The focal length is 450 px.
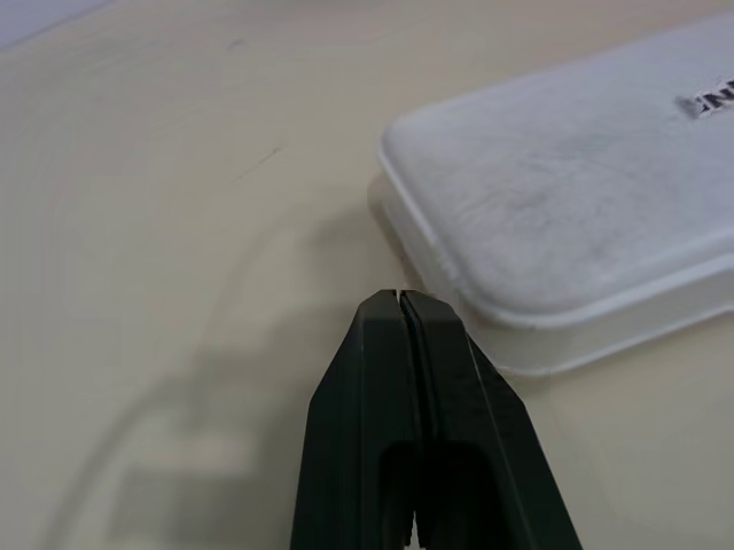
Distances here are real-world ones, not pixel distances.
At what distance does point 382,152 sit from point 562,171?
53 millimetres

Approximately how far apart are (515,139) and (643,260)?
0.158 ft

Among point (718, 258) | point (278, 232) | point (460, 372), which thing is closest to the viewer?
point (460, 372)

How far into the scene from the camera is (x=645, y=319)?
99mm

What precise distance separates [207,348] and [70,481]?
48mm

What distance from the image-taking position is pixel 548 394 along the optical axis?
0.105 m

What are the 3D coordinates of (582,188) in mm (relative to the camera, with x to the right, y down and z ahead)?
(50, -21, 105)

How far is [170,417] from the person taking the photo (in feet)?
0.407

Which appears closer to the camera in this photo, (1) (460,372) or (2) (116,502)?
(1) (460,372)

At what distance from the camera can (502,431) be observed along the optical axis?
2.37 inches

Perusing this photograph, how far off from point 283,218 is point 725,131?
134 mm

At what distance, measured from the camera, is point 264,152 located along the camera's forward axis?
202mm

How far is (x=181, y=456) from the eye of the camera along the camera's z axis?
0.118 m

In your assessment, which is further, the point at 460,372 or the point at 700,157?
the point at 700,157

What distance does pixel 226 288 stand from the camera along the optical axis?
15.1 centimetres

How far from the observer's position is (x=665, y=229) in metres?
0.093

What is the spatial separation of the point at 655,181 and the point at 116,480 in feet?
0.497

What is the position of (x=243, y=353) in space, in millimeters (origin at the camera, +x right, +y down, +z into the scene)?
(-36, 23, 133)

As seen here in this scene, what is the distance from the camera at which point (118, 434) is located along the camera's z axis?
4.86 inches

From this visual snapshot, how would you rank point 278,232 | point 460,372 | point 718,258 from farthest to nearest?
point 278,232 → point 718,258 → point 460,372

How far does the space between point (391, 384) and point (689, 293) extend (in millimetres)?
75

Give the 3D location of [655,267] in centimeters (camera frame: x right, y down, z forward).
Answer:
(5.8, -0.2, 9.0)

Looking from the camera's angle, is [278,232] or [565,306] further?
[278,232]
